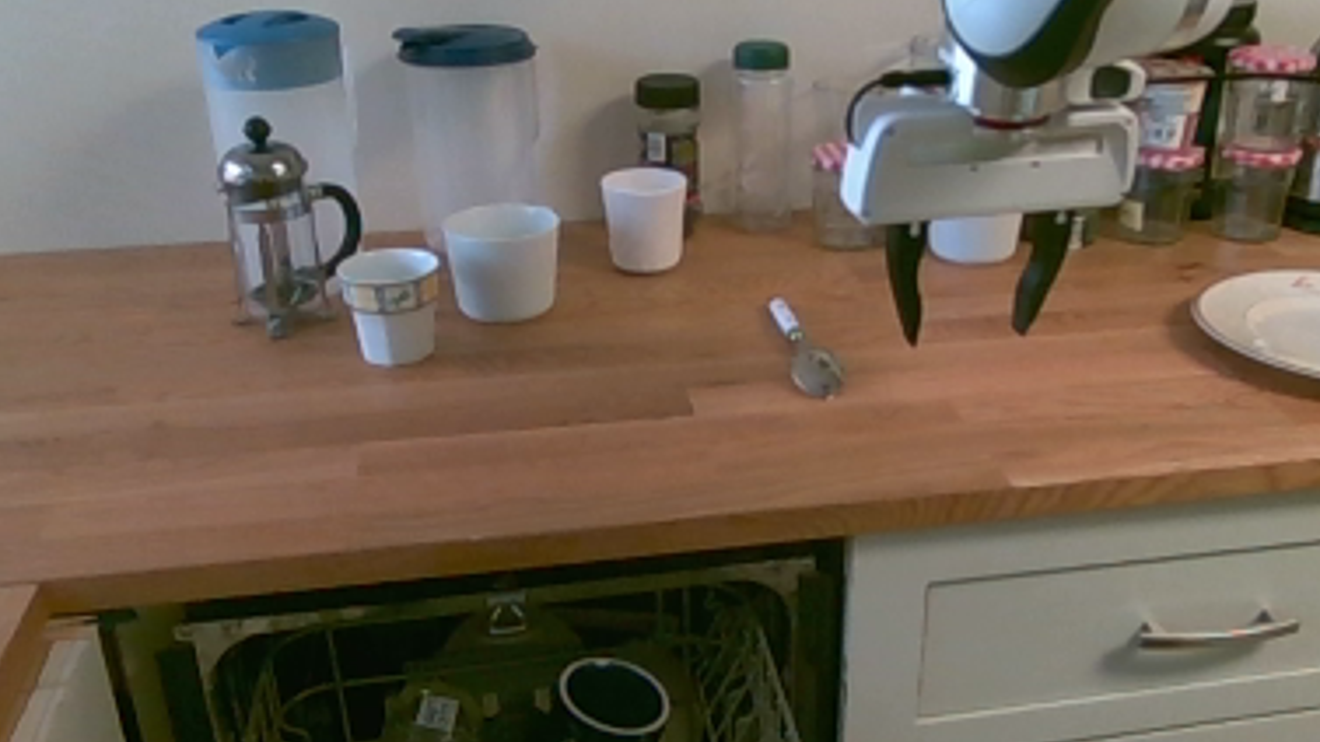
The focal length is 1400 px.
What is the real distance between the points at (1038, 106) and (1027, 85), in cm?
13.1
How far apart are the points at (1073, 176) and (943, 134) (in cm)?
10.2
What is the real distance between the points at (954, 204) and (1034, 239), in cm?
7.8
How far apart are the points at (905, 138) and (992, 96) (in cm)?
6.0
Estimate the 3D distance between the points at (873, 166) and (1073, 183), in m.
0.144
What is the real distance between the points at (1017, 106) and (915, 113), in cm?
6.2
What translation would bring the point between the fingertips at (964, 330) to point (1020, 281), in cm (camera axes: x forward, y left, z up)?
-0.4, -3.9, 3.4
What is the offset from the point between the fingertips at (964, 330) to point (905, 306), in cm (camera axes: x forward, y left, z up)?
-3.6, 4.7, 1.5
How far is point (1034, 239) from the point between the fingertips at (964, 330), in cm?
8.1
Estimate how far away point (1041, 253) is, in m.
0.964
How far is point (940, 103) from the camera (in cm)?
89.3
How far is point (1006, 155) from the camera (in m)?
0.913
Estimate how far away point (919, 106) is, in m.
0.886
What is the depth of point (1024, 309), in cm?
98.8
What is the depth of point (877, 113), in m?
0.880
